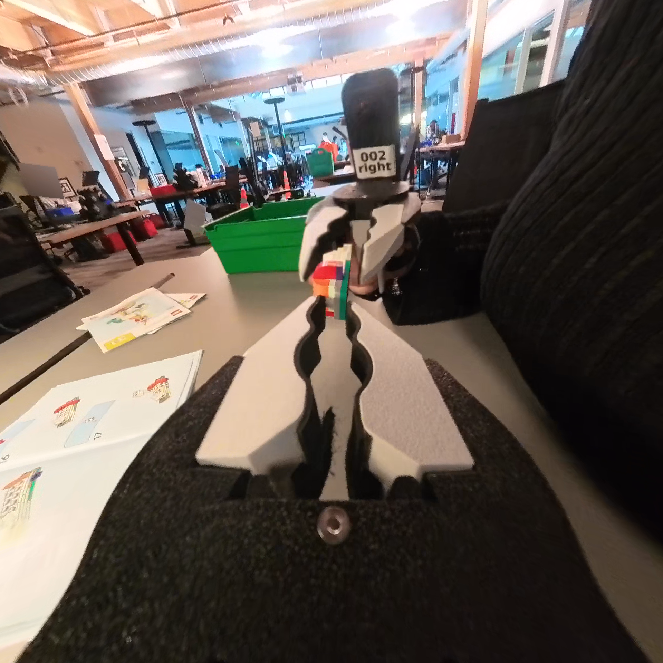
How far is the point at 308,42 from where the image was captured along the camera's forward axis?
4.67 metres

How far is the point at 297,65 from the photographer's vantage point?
16.174 ft

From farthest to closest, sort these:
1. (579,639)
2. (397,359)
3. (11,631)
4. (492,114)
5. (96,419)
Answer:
(492,114), (96,419), (11,631), (397,359), (579,639)

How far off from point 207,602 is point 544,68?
6.70 m

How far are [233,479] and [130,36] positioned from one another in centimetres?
730.4

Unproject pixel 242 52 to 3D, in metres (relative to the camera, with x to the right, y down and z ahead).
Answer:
(-1.537, -4.819, 4.808)

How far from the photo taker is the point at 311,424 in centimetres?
22.7

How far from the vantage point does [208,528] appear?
49mm

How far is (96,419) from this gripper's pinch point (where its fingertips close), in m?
0.27

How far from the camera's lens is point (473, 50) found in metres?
4.33

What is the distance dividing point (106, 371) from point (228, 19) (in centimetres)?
634.3

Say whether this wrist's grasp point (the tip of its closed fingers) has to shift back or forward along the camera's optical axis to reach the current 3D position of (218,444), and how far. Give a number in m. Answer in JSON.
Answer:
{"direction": "back", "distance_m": 0.085}

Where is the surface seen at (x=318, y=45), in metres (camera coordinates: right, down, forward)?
(-0.212, -4.810, 4.677)

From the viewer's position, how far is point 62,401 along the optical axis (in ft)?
0.99

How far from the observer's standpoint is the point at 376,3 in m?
4.02

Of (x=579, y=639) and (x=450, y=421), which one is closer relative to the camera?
(x=579, y=639)

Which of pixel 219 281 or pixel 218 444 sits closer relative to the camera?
pixel 218 444

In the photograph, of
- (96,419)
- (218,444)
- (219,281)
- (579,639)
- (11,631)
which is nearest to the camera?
(579,639)

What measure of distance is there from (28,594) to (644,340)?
315 mm

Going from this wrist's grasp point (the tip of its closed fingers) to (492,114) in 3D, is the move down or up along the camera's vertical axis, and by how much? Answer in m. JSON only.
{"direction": "up", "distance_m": 0.753}

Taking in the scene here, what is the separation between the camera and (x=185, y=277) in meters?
0.62

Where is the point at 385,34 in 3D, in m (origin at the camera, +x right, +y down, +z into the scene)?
(0.879, -4.800, 4.498)

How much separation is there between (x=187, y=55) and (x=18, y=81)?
107.70 inches

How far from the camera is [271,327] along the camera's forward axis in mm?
379

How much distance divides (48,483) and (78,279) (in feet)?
15.84

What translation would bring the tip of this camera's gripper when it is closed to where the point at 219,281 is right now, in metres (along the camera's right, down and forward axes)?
(-0.226, -0.085, 0.410)

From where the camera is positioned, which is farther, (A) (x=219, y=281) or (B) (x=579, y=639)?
(A) (x=219, y=281)
